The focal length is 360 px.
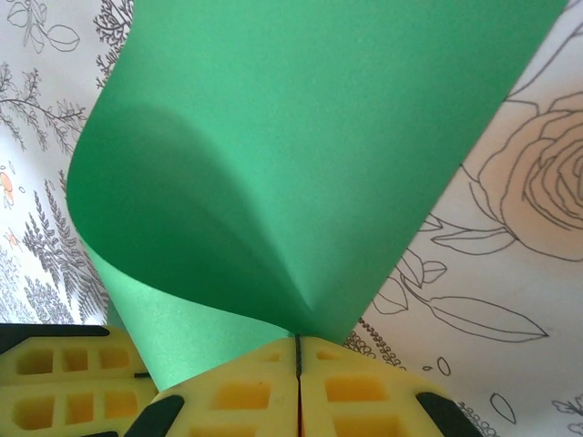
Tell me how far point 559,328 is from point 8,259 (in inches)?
11.83

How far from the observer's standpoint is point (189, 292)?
10.6 centimetres

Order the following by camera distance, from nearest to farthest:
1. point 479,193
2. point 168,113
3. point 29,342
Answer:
1. point 479,193
2. point 168,113
3. point 29,342

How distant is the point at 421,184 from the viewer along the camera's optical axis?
67mm

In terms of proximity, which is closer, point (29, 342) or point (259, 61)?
point (259, 61)

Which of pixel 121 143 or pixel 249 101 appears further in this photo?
pixel 121 143

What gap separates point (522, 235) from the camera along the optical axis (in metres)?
0.061

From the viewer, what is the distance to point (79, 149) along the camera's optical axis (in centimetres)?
11.1

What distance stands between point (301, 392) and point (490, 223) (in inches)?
1.78

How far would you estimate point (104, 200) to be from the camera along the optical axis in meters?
0.112

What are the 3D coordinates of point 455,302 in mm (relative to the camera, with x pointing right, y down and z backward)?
(33, 17, -72)

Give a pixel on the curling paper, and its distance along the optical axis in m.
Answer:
[301,137], 0.075 m

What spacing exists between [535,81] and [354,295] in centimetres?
5.4

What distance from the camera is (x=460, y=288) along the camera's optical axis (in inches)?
2.76

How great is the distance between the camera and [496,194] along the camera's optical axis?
61mm

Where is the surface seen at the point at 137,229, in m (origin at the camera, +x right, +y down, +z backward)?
(-0.048, 0.004, -0.109)

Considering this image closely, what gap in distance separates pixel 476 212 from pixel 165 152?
0.247 ft

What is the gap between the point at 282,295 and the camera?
0.090 metres
